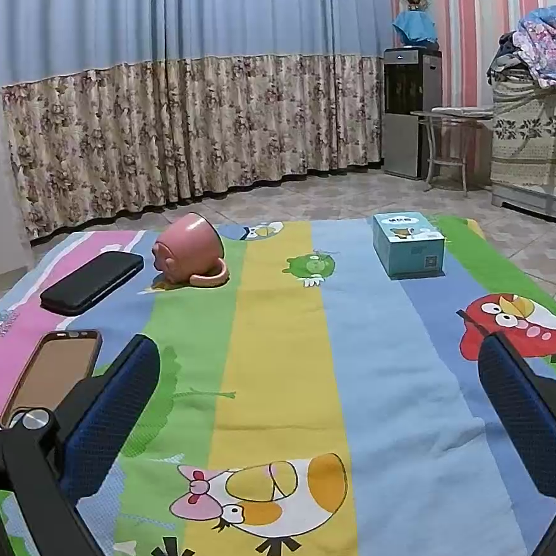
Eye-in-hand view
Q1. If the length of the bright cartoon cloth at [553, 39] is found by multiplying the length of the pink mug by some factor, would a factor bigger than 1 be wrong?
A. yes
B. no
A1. B. no

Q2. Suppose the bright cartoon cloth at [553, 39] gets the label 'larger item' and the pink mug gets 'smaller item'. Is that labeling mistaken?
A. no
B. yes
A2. A. no

